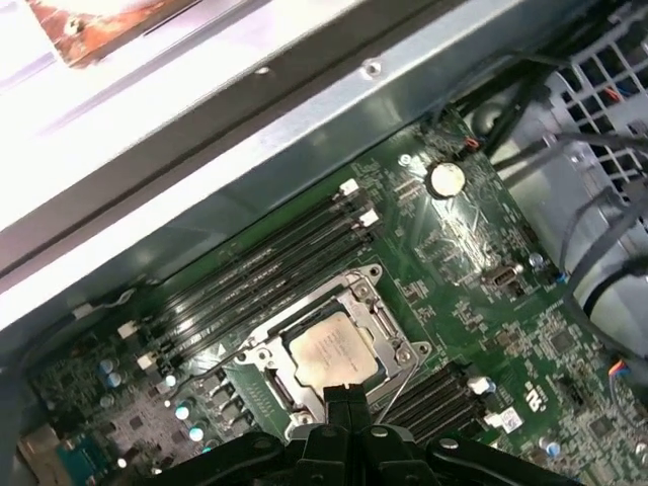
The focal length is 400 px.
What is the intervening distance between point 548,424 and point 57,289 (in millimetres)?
271

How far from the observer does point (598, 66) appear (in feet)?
0.703

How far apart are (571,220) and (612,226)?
7.8cm

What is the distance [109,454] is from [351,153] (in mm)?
227

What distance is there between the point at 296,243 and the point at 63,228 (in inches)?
6.13

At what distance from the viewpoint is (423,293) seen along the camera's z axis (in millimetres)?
243

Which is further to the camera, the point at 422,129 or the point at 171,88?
the point at 171,88

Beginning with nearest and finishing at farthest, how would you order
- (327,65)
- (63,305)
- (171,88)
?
1. (327,65)
2. (63,305)
3. (171,88)

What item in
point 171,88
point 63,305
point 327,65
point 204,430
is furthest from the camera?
point 171,88

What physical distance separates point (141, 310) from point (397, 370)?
15.5 centimetres

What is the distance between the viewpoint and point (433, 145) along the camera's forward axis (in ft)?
0.798

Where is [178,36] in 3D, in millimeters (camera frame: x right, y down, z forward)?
(-95, -139, 263)

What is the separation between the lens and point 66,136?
0.856 ft

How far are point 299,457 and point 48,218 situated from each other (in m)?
0.084

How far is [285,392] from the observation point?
0.236 m

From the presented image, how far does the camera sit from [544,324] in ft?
0.804

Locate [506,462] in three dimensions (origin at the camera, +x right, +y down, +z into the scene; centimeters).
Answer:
(4.6, 5.4, 10.0)

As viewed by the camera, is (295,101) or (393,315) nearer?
(295,101)

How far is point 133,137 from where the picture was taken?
0.865 feet

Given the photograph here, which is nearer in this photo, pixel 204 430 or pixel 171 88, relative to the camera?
pixel 204 430

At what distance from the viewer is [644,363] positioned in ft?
0.767

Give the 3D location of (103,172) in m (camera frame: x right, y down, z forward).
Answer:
(-0.048, -0.016, 0.088)

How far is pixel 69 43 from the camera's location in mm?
251
